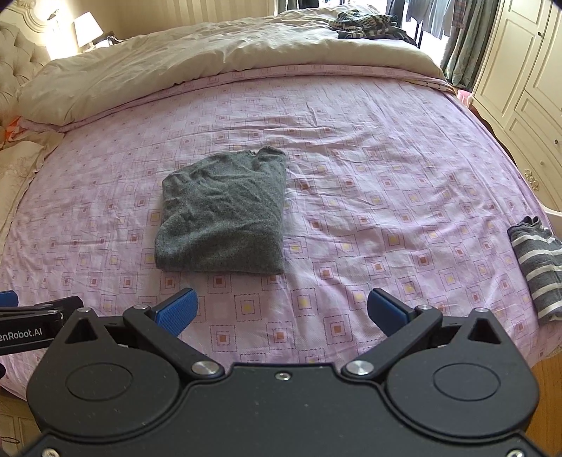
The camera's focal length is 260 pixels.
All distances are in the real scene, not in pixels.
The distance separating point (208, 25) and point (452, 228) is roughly 1361 mm.
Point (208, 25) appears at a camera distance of 983 mm.
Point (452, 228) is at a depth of 416 mm.
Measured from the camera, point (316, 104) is 639 mm away.
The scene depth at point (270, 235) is 368 mm.
